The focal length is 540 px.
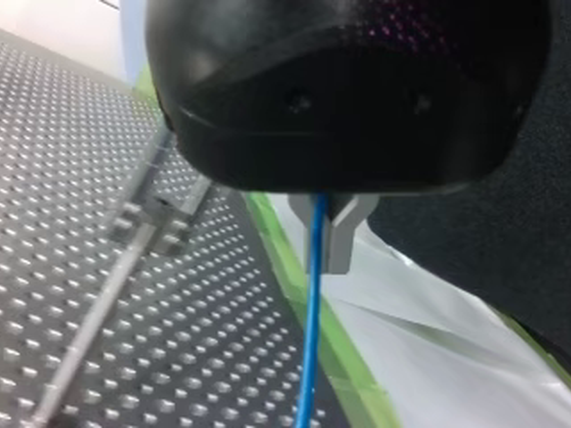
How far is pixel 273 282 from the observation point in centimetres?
48.0

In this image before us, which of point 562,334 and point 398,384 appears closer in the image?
point 398,384

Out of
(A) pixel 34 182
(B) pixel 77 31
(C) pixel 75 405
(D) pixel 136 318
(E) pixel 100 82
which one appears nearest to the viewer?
(C) pixel 75 405

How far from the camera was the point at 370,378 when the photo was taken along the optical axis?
16.46 inches

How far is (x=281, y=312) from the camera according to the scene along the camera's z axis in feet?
1.434

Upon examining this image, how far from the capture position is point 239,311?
16.07 inches

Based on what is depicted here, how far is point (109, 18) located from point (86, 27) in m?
0.049

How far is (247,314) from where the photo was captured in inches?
16.22

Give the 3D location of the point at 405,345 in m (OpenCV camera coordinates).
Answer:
(0.115, 0.125, 0.513)

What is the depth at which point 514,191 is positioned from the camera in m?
0.793

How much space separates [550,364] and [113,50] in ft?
3.174

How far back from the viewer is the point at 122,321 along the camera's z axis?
12.98 inches

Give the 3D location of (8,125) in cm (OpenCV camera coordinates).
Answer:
(-24.4, -7.8, 48.3)

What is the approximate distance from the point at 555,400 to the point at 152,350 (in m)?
0.485

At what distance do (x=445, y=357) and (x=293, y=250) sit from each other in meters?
0.187

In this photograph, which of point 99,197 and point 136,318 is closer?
point 136,318

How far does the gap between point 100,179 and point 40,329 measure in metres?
0.218

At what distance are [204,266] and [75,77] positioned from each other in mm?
396

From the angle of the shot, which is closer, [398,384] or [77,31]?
[398,384]

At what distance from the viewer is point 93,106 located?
2.104ft

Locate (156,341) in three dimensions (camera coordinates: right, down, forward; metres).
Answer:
(-0.079, 0.078, 0.328)

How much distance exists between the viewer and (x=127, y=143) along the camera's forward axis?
1.942ft

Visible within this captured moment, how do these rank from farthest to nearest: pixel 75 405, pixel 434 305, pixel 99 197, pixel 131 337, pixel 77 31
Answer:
pixel 77 31
pixel 434 305
pixel 99 197
pixel 131 337
pixel 75 405
